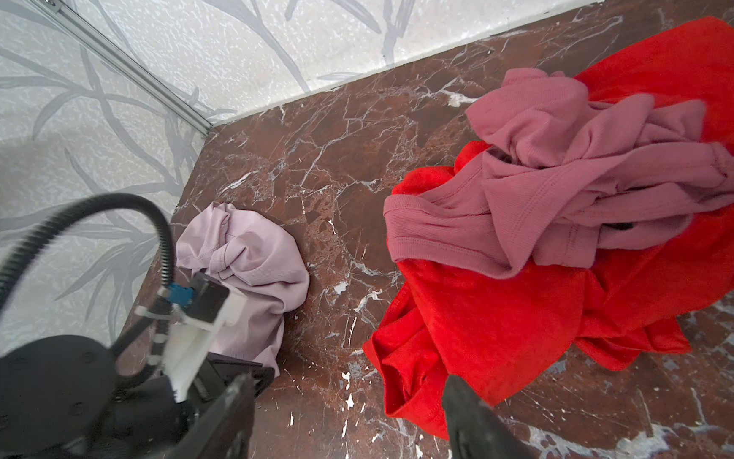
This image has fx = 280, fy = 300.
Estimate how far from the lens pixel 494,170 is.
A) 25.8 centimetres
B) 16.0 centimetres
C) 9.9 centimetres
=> A) 25.8 centimetres
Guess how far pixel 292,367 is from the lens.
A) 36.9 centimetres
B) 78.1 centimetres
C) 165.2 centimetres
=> A) 36.9 centimetres
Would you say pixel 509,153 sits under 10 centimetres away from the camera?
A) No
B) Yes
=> A) No
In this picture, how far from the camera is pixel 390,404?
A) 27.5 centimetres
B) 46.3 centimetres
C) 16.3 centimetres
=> A) 27.5 centimetres
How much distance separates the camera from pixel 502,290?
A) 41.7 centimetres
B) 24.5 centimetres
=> B) 24.5 centimetres
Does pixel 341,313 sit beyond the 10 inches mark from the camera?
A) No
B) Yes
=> B) Yes
